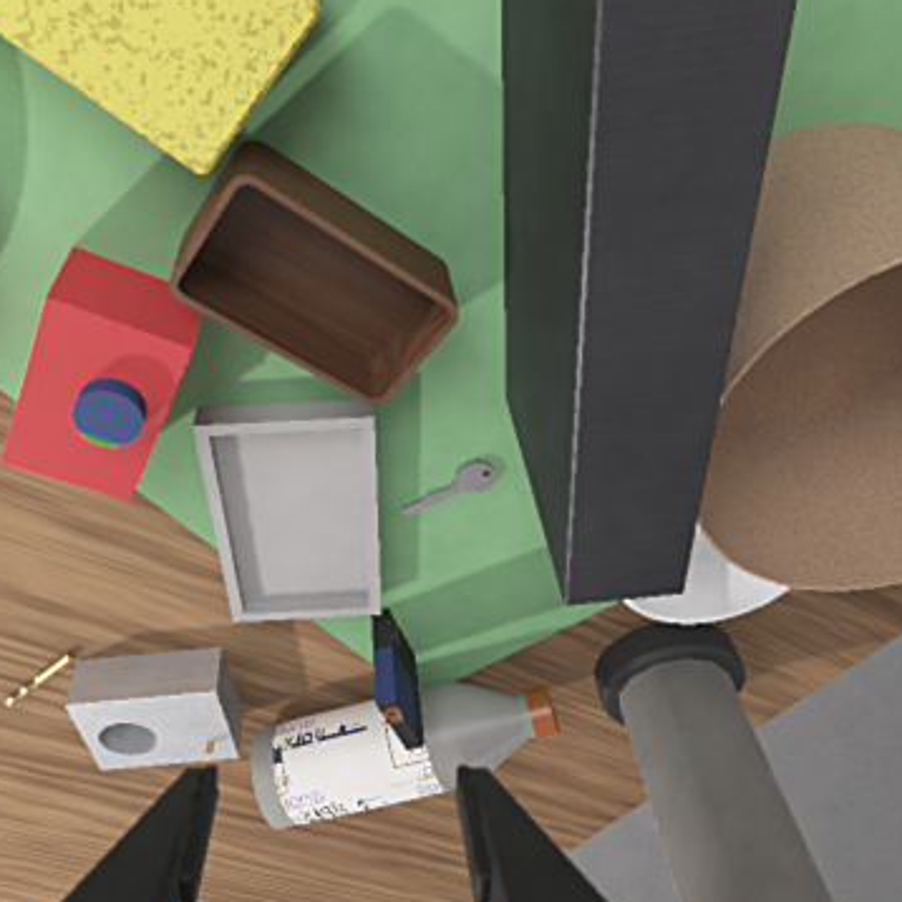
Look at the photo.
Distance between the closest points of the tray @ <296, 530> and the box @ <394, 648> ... 1.2 centimeters
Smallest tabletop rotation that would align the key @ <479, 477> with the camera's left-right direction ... 39°
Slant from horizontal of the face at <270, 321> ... 90°
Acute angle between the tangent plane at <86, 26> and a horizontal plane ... 0°
